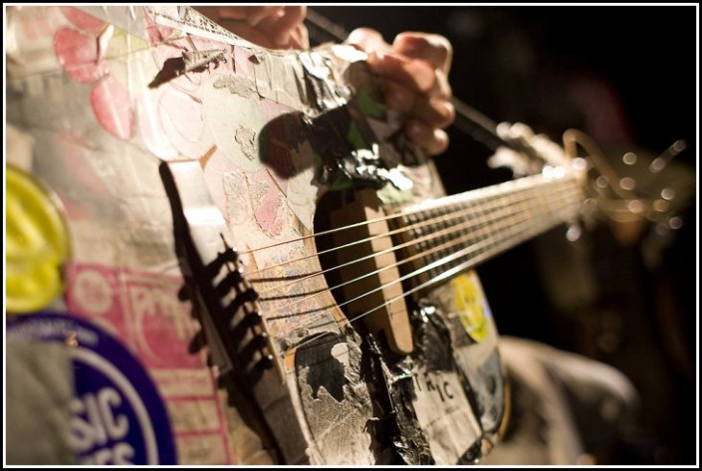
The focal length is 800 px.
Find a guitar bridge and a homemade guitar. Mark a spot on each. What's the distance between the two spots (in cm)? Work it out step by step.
Guitar bridge: at (216, 279), depth ≈ 55.1 cm
Homemade guitar: at (270, 237), depth ≈ 59.3 cm
Gap in the image plane ≈ 4.4 cm
Depth gap = 59.3 − 55.1 = 4.2 cm
Straight-line distance = √(gap in the image plane² + depth gap²) = √(4.4² + 4.2²) = 6.1 cm
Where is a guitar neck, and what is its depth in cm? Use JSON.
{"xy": [486, 223], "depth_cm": 87.0}
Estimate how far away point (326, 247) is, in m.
0.628
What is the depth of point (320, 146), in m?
0.658
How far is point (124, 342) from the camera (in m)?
0.528
